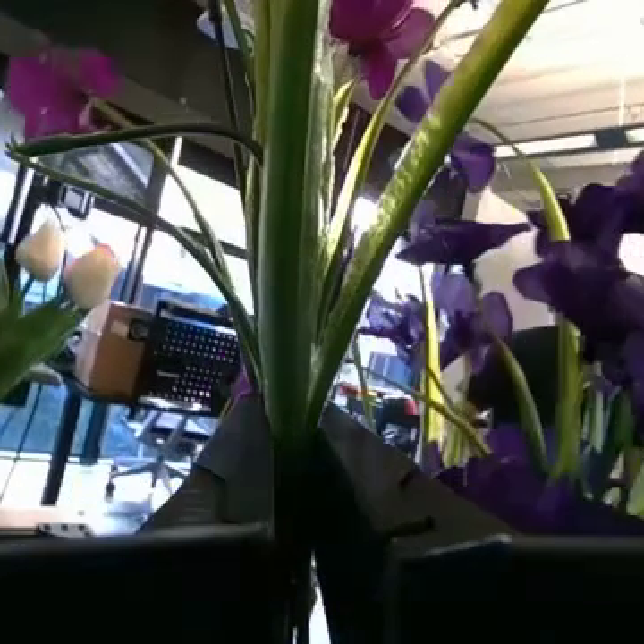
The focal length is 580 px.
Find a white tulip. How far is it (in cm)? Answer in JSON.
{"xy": [90, 274], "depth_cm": 42.4}
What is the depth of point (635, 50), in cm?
291.1
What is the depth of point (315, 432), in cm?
8.8
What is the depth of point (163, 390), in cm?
238.7
